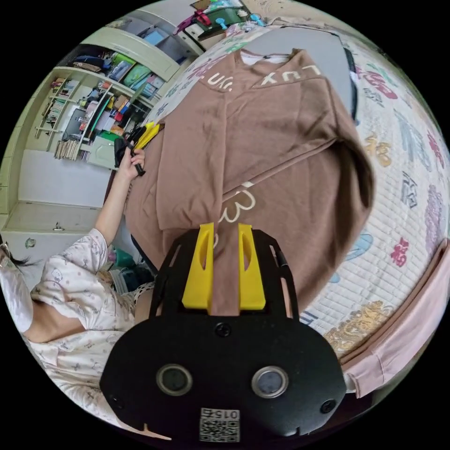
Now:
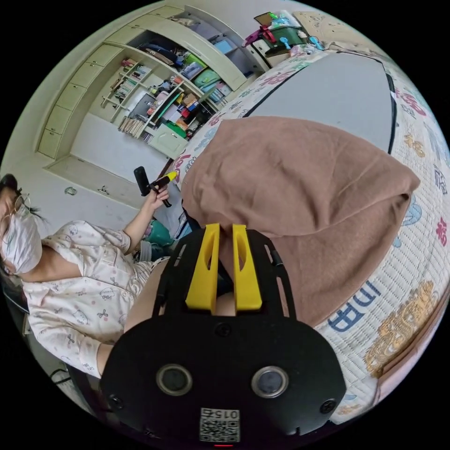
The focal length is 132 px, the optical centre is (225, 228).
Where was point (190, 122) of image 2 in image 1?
[125, 124]
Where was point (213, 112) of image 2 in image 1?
[148, 108]
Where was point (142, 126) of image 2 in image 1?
[77, 145]
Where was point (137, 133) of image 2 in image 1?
[74, 155]
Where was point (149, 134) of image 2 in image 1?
[85, 152]
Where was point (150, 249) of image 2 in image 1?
[122, 276]
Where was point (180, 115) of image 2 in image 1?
[113, 120]
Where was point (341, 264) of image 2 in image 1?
hidden
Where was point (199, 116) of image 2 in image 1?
[134, 115]
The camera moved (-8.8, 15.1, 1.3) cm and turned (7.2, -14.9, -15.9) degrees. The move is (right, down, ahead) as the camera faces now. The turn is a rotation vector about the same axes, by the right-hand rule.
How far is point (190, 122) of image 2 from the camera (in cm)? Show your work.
Same point in image 1: (125, 124)
Lens distortion: too large to triangulate
Depth ≈ 235.7 cm
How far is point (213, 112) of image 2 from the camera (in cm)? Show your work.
Same point in image 1: (148, 108)
Lens distortion: too large to triangulate
Depth ≈ 206.0 cm
